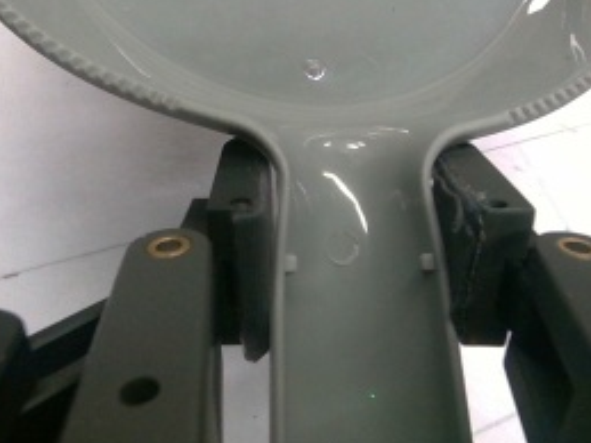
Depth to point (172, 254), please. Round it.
0.08 m

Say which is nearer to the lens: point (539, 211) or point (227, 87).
Point (227, 87)

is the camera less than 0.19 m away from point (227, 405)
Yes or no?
Yes

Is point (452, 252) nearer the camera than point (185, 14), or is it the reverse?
Point (452, 252)

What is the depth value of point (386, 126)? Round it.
0.11 m

